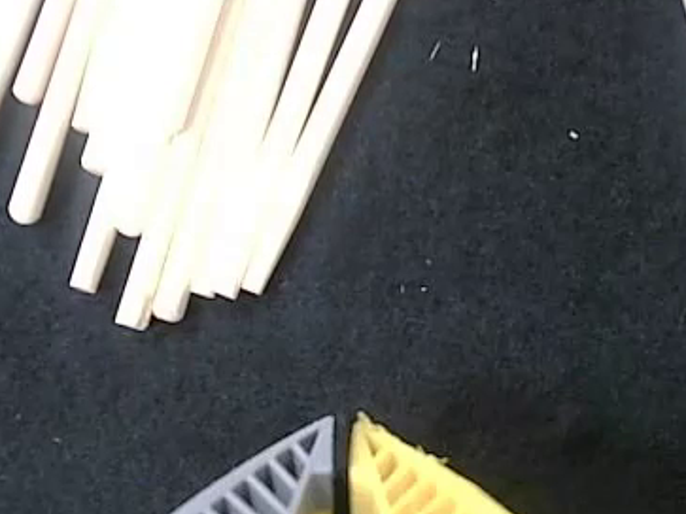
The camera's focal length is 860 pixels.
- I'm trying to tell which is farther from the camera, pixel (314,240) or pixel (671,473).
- Pixel (314,240), I'd say.
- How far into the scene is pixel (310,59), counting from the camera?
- Approximately 0.162 metres.
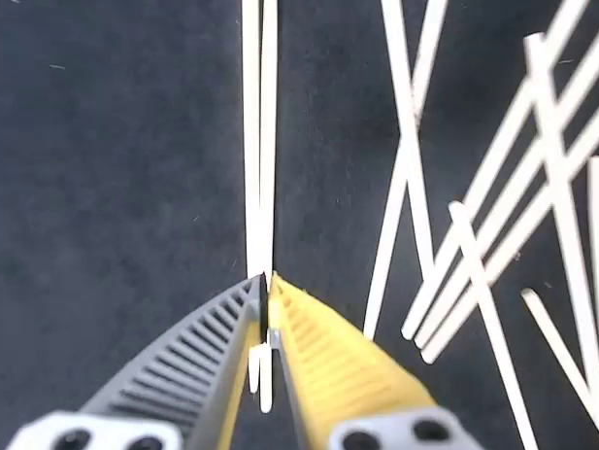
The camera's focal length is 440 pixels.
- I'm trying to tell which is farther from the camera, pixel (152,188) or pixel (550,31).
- Pixel (152,188), I'd say.
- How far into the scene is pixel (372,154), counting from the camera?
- Approximately 0.179 metres.
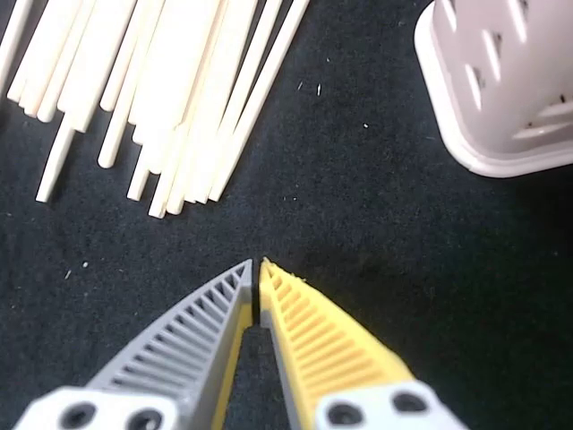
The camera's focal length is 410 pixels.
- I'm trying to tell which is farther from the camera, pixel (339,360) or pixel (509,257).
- Pixel (509,257), I'd say.
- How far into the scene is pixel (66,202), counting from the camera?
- Approximately 0.166 metres.
